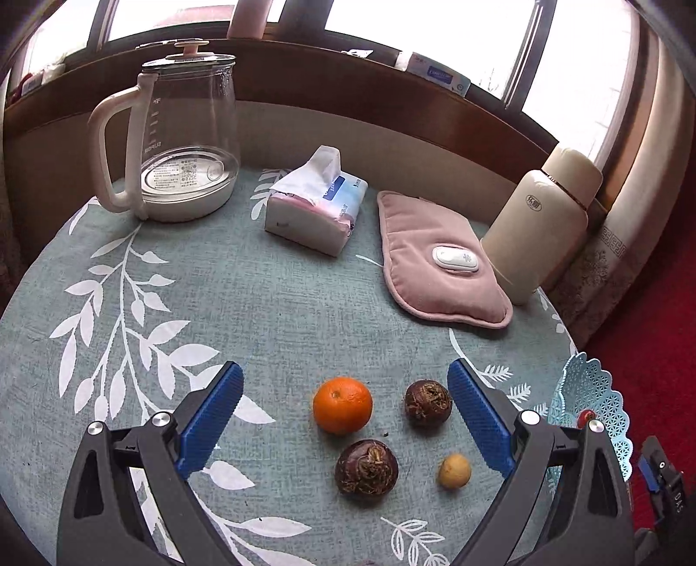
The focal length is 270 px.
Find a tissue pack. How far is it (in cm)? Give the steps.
Position in the image: (322, 224)
Opposite edges: (279, 192), (355, 220)
Apparent span = √((355 - 279)² + (220 - 192)²) = 81 px
Real span ≈ 8.7 cm
Distance from the camera = focal length × real span / apparent span = 270 × 8.7 / 81 = 29.0 cm
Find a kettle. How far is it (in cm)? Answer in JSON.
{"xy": [182, 144], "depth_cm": 23.4}
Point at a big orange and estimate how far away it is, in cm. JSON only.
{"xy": [342, 405], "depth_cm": 15.5}
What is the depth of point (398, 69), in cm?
33.6
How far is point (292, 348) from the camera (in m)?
0.203
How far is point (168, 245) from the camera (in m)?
0.232
